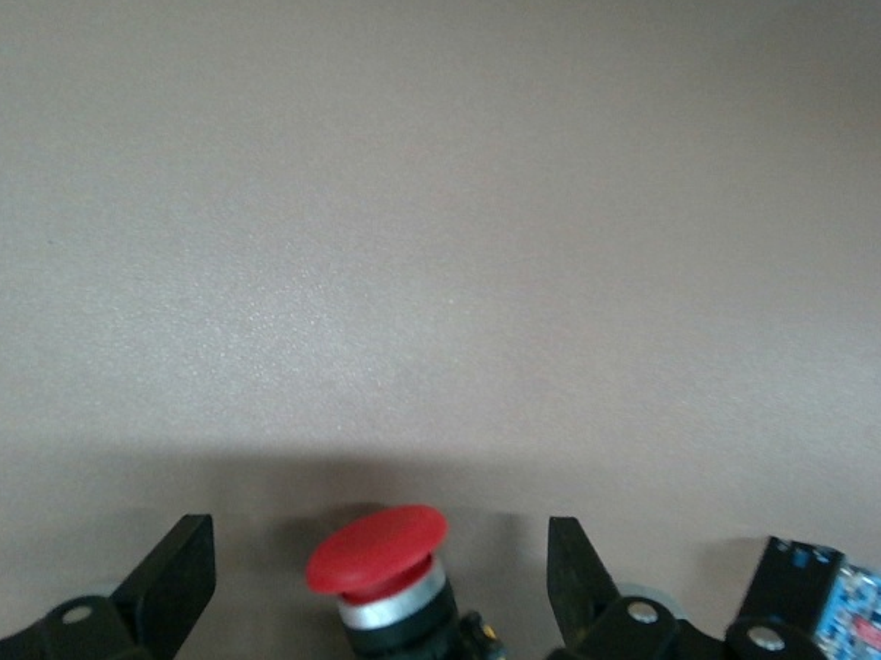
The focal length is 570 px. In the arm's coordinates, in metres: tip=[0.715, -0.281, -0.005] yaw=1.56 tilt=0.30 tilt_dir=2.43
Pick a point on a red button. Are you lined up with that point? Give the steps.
Red button: pixel (373, 558)
Where the gripper would land: (382, 529)
Gap right in the picture ~ -0.005 m
Gap up in the picture ~ -0.002 m
Picture right, in the arm's axes = (cos(yaw), sin(yaw)) = (cos(1.56), sin(1.56)) = (0.011, 1.000)
Picture up, in the arm's axes = (-sin(yaw), cos(yaw)) = (-1.000, 0.011)
Move = gap right * picture right + gap up * picture up = -0.005 * (0.011, 1.000) + (-0.002) * (-1.000, 0.011) = (0.002, -0.005) m
Goal = tip + move = (0.715, -0.281) + (0.002, -0.005) = (0.717, -0.286) m
Length of the move = sqrt(0.002**2 + (-0.005)**2) = 0.005 m
Lined up (within 0.02 m)? 0.005 < 0.02, so yes
